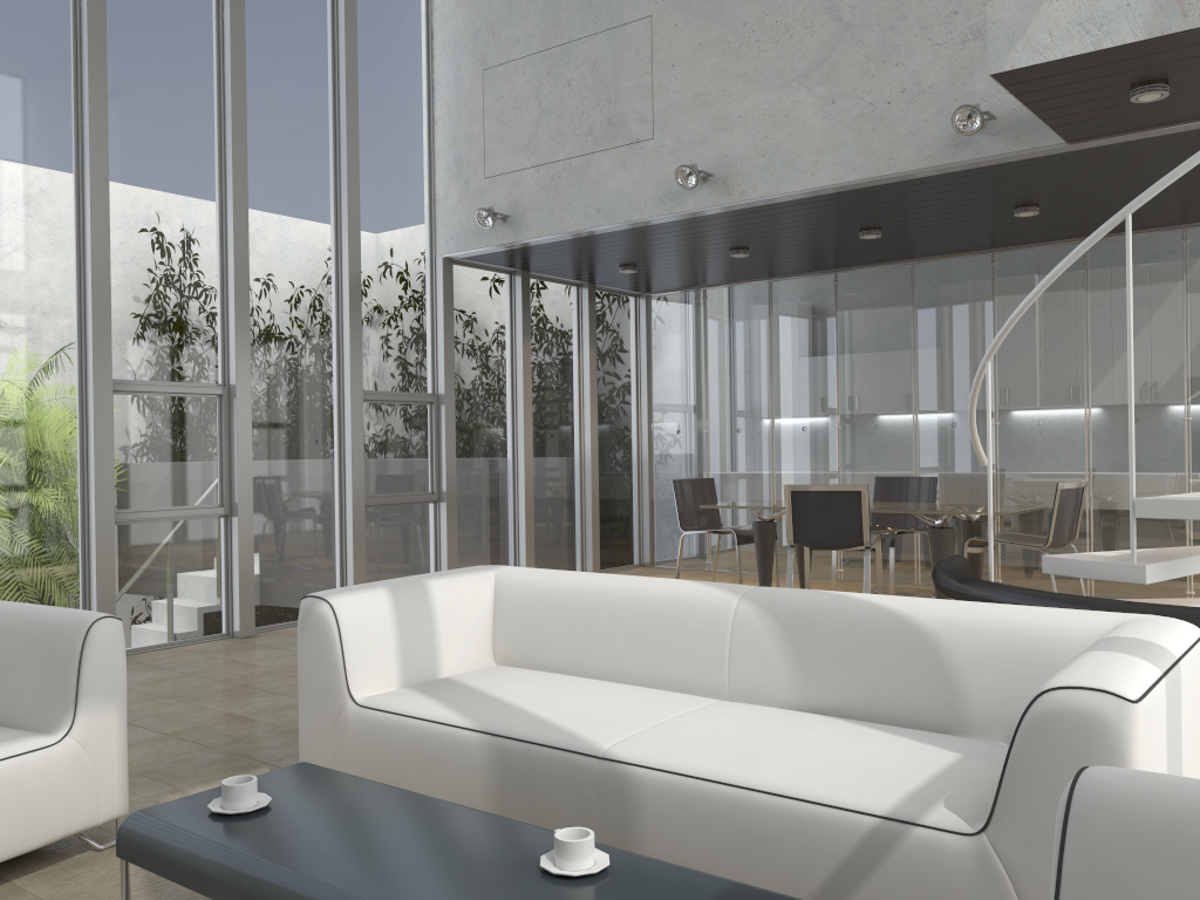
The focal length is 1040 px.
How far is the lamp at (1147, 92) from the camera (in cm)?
450.1
